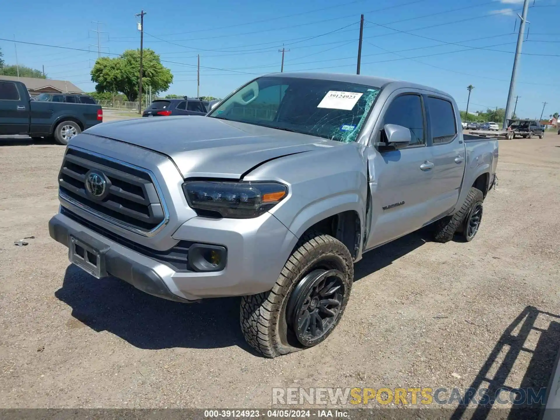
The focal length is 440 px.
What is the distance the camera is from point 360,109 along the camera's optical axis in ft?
11.9

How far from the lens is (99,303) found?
360 cm

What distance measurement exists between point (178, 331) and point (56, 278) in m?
1.46

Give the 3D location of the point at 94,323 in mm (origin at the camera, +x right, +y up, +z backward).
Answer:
(-1390, -855, -3291)

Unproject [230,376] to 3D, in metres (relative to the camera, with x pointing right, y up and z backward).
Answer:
(-0.32, -1.06, -2.80)

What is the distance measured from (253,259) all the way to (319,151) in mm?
958

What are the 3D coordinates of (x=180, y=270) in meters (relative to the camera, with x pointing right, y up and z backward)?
(-0.58, -0.35, -2.53)

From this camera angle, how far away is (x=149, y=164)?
253 cm

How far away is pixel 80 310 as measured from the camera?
347cm

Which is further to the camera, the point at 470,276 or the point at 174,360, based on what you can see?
the point at 470,276

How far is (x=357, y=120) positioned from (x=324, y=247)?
3.93 ft

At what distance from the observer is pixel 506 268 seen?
16.9 ft

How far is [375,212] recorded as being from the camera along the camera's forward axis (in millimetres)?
3527

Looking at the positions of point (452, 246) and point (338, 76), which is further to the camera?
point (452, 246)

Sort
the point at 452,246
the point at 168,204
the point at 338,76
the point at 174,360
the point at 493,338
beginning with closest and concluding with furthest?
the point at 168,204 → the point at 174,360 → the point at 493,338 → the point at 338,76 → the point at 452,246

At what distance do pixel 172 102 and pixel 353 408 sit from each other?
1690 centimetres

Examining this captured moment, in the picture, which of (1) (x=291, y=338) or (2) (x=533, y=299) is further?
(2) (x=533, y=299)

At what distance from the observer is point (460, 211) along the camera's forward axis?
5602 mm

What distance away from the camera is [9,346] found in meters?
2.92

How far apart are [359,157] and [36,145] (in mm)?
12277

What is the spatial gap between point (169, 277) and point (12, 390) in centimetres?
112

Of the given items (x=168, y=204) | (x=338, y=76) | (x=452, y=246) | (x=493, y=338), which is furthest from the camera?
(x=452, y=246)

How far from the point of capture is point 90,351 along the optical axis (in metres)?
2.95
